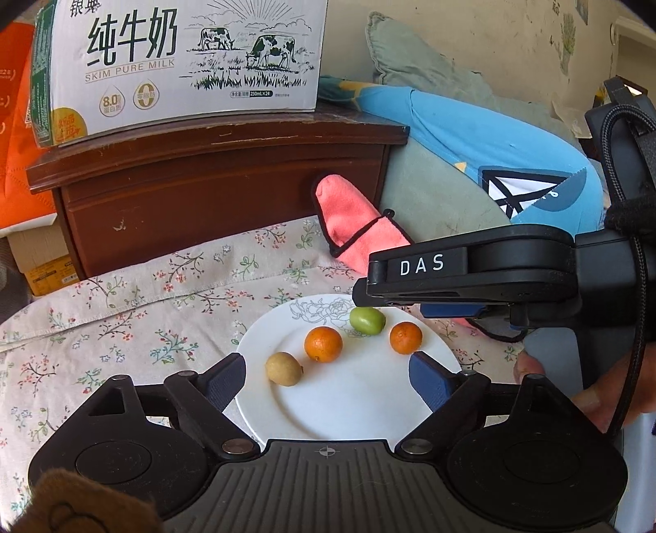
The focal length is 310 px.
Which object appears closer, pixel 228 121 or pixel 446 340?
pixel 228 121

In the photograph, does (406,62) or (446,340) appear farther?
(406,62)

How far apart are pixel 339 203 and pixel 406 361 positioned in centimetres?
21.8

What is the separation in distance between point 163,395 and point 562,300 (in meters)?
0.148

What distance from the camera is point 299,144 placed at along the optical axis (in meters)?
0.332

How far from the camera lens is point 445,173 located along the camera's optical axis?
37.5cm

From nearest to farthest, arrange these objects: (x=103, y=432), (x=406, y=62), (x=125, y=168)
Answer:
(x=103, y=432) < (x=125, y=168) < (x=406, y=62)

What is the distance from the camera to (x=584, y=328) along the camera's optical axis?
87 millimetres

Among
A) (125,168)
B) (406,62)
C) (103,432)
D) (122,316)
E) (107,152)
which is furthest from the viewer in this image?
(406,62)

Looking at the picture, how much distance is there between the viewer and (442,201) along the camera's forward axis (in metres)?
0.394

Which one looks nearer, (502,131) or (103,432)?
(103,432)

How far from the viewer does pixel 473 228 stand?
361mm

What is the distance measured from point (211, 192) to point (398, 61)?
0.560m

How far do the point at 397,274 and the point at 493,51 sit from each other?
130.4cm

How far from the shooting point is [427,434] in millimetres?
65

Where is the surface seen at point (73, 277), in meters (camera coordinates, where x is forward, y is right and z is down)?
(0.378, -0.425, -0.010)

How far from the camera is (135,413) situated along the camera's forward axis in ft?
0.213

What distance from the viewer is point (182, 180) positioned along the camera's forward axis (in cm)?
29.3

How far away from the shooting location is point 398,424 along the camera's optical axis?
0.223 m

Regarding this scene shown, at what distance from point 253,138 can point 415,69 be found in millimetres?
531

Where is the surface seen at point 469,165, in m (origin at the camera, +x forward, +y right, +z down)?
(0.335, 0.176, -0.147)

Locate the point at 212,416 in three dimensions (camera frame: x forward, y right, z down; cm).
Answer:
(7.1, -3.1, 3.5)

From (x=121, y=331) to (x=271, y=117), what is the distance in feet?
0.950
